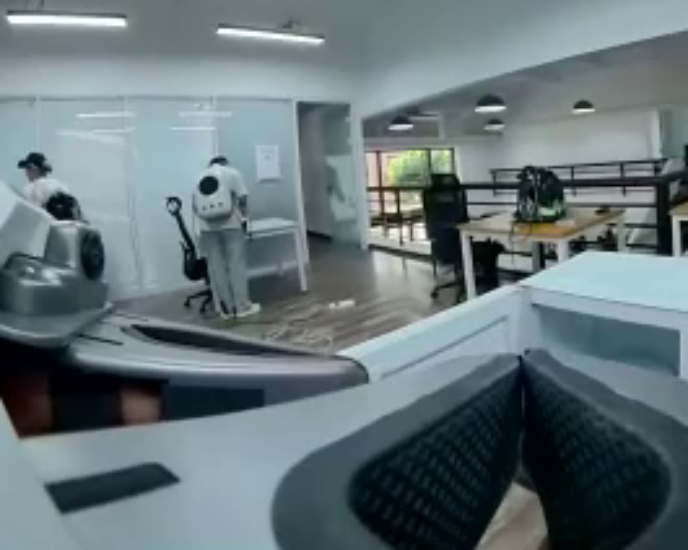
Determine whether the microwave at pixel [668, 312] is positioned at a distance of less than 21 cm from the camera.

No

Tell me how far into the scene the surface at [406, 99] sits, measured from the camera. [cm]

477.8 cm

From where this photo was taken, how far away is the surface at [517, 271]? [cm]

359.3 cm

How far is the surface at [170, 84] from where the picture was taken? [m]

4.948 m

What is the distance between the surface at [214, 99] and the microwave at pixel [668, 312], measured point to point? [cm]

572.7 cm

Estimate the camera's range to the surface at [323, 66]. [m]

5.557 m

